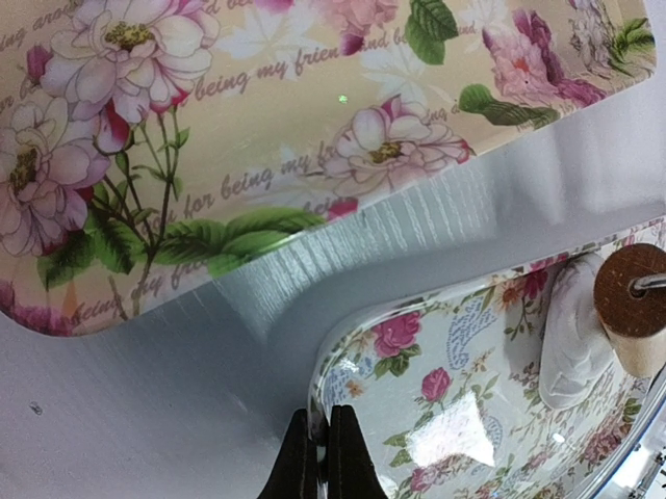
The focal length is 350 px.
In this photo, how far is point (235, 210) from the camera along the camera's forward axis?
0.076m

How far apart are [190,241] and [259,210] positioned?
0.64 inches

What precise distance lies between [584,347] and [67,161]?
0.582 ft

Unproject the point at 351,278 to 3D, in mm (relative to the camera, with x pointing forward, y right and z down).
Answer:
(95, 7, 9)

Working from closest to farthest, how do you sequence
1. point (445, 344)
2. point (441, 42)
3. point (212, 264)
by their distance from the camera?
point (212, 264)
point (441, 42)
point (445, 344)

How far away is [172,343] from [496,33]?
0.441ft

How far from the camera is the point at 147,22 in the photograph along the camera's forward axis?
0.204 feet

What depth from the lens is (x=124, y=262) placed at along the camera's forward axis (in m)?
0.070

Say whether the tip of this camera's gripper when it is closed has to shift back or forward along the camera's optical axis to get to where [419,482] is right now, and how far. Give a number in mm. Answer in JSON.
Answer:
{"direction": "forward", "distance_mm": 29}

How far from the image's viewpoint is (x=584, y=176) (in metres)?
0.124

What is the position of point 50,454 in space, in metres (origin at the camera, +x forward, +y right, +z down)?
(0.073, -0.085, 0.066)

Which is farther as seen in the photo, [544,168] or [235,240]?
[544,168]

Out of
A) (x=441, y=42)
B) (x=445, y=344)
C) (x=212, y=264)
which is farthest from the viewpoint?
(x=445, y=344)

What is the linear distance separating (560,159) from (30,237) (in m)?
0.173

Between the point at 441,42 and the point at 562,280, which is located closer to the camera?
the point at 441,42

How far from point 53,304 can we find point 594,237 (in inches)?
7.85

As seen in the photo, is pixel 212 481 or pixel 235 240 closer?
pixel 235 240

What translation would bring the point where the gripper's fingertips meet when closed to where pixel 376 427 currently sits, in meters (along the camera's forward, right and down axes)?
(0.013, 0.017, 0.010)

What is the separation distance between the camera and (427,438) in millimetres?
116

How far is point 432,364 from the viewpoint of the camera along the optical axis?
0.109 metres

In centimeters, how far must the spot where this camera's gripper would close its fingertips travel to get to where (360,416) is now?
1.5

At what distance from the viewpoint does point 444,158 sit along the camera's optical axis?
8.0 cm

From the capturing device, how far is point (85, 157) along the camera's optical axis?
65 mm

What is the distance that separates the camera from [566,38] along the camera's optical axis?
0.346 ft

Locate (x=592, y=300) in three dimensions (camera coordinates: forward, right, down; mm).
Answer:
(109, 104, 22)

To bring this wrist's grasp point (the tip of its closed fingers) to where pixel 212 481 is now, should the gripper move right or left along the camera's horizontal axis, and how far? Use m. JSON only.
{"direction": "left", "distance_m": 0.036}

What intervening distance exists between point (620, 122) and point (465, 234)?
5.03 inches
